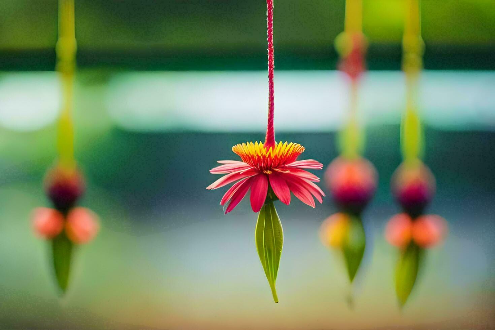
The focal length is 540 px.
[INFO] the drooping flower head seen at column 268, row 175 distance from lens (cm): 28.9
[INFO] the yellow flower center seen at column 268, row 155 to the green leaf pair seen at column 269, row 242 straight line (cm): 4.6
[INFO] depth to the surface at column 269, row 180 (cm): 28.7
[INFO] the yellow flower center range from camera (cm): 28.8
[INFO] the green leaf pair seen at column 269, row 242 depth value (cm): 28.6
